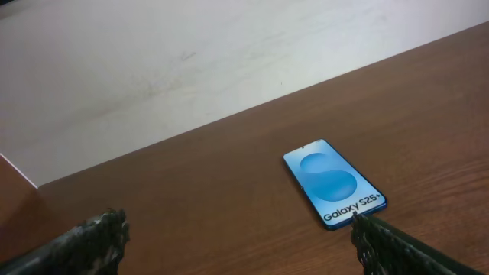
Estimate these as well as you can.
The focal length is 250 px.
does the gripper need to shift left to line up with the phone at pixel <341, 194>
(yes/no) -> no
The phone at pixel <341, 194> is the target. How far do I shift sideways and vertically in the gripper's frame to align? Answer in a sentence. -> The in-plane displacement from the gripper axis to the phone at pixel <341, 194> amounts to 4.7 inches right and 4.8 inches down.
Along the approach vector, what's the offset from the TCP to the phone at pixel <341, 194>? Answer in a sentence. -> Moving straight along its axis, the tool tip reaches the level of the phone at pixel <341, 194> after 6.7 inches.
